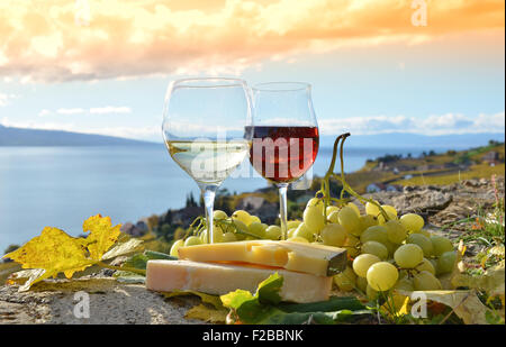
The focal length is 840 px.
Input: I'd like to know which is nearer the camera: the block of cheese at (232,280) or the wine glass with red wine at (283,136).
Options: the block of cheese | the wine glass with red wine
Output: the block of cheese
Input: distance camera the wine glass with white wine at (207,131)
Options: 110 centimeters | 45 centimeters | 29 centimeters | 70 centimeters
Output: 70 centimeters
Input: Tell me the distance between the camera and the green leaf at (288,311).
Options: 93 centimeters | 63 centimeters
Output: 63 centimeters
Input: How far does the camera sit from the point at (198,120)?
Options: 70 centimeters | 208 centimeters | 121 centimeters
Output: 70 centimeters
Input: What's the distance from my viewpoint to the vine leaf at (66,250)?
Options: 72 centimeters | 119 centimeters
Output: 72 centimeters
Input: Checking: how far is the point at (289,250) from my camera right now?
Options: 66 centimeters | 22 centimeters | 13 centimeters | 38 centimeters
Output: 66 centimeters
